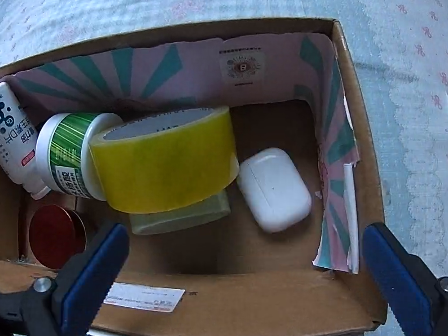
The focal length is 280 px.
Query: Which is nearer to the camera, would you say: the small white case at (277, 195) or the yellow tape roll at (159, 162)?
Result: yellow tape roll
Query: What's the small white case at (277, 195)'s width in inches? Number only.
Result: 1.6
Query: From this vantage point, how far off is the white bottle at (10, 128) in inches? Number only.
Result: 6.7
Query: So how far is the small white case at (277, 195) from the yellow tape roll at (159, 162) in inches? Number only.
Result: 3.4
